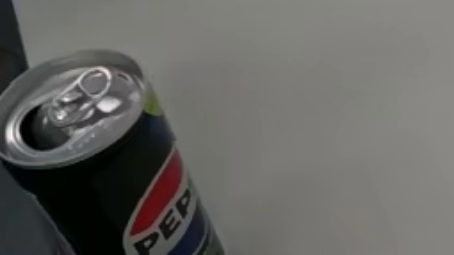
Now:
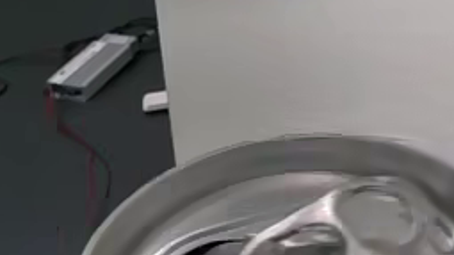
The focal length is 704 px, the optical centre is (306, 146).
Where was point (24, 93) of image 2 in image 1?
out of view
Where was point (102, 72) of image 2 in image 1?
out of view
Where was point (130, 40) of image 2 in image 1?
out of view
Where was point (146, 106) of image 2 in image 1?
out of view
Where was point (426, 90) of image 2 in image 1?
out of view
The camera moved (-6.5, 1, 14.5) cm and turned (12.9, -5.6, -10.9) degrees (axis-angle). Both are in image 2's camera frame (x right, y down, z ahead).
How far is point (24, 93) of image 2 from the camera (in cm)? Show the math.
In image 1: out of view, so can't triangulate
Depth ≈ 214.1 cm
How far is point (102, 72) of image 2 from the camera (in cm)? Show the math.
In image 1: out of view, so can't triangulate
Depth ≈ 213.7 cm
